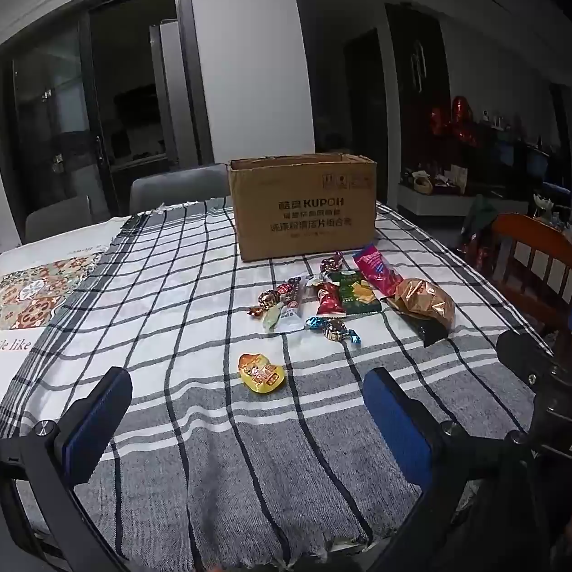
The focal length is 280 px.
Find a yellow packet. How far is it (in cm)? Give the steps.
Pixel: (262, 373)
Edges: (250, 388), (268, 358)
Apparent size = √((268 − 250)² + (388 − 358)²) = 35 px
Actual size ≈ 3.3 cm
Depth = focal length × actual size ÷ apparent size = 280 × 3.3 ÷ 35 = 26.4 cm
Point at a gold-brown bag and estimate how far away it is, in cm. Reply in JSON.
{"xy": [426, 302], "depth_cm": 25.9}
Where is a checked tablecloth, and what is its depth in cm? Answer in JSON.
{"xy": [169, 299], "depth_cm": 39.4}
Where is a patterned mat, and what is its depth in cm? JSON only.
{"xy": [23, 295], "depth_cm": 48.7}
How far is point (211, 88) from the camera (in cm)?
124.8
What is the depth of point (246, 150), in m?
1.464
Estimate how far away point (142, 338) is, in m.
0.326
